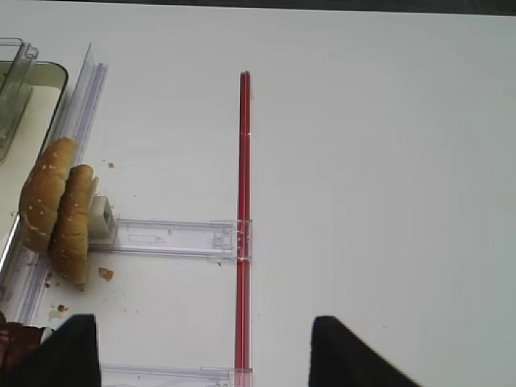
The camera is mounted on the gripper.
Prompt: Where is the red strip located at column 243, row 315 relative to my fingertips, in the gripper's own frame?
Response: right by 1.2 inches, down by 5.0 inches and forward by 8.4 inches

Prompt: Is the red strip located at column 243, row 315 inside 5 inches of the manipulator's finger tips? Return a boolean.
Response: false

